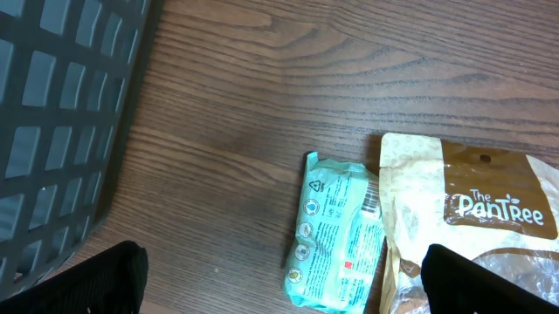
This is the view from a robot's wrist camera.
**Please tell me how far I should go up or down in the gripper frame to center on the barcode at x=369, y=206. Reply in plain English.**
For the arm to point straight at the barcode at x=369, y=206, its up/down shift in the gripper's own frame is 6.3 centimeters down.

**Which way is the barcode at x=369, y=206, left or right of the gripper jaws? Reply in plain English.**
Relative to the gripper, the barcode at x=369, y=206 is on the right.

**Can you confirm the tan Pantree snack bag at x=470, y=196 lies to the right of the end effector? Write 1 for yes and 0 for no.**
1

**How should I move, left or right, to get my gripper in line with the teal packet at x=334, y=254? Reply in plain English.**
From the hand's current position, the teal packet at x=334, y=254 is to the right.

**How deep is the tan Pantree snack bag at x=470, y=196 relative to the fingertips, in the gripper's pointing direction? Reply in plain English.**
Counting only the direction the gripper points, the tan Pantree snack bag at x=470, y=196 is ahead of the jaw tips by 9.1 centimeters.

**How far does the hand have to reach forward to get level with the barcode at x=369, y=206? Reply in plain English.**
The gripper's remaining advance to be level with the barcode at x=369, y=206 is 11.6 centimeters.

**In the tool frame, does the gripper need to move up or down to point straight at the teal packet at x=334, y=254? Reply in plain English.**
For pointing at the teal packet at x=334, y=254, the required vertical shift in gripper coordinates is down.

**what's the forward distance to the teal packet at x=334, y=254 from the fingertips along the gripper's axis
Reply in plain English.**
The along-axis distance from the fingertips to the teal packet at x=334, y=254 works out to 9.8 centimeters.

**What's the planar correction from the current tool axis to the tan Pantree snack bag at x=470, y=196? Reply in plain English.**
To line the gripper up with the tan Pantree snack bag at x=470, y=196 in its own frame, it should move 13.1 centimeters to the right and 3.7 centimeters down.

